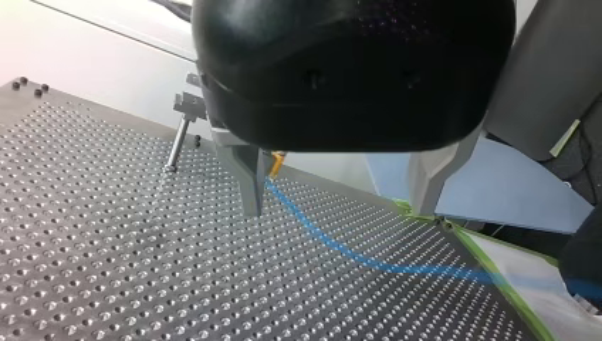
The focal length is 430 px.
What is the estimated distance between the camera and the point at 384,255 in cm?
64.9

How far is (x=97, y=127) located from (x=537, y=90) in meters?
1.278

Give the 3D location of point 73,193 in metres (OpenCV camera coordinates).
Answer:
(-0.252, 0.011, 0.469)

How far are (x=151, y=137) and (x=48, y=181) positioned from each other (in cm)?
22.4

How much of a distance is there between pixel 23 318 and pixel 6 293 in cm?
2.9

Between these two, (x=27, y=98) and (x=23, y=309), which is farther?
(x=27, y=98)

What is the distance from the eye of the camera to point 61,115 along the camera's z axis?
24.43 inches

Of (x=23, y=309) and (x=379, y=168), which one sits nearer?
(x=23, y=309)

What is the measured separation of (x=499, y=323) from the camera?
0.608 metres

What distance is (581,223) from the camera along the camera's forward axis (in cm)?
105.1

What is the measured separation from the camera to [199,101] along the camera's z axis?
54.8 cm

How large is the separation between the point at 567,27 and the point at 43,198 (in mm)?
1392

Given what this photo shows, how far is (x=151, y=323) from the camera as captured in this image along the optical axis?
14.17 inches

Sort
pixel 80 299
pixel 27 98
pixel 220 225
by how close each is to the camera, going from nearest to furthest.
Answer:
1. pixel 80 299
2. pixel 220 225
3. pixel 27 98

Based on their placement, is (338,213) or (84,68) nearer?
(338,213)

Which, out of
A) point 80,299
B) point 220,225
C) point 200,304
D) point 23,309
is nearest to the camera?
point 23,309

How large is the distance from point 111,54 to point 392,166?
2.473ft

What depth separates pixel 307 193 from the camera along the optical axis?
2.411 feet

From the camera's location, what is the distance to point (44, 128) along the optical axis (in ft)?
1.861

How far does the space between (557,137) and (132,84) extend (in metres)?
1.260

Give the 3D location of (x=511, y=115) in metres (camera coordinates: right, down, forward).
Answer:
(0.685, -0.227, 1.441)

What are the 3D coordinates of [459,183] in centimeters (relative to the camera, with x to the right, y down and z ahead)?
(38.2, 0.0, 107.7)

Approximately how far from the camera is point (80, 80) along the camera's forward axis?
1101 millimetres
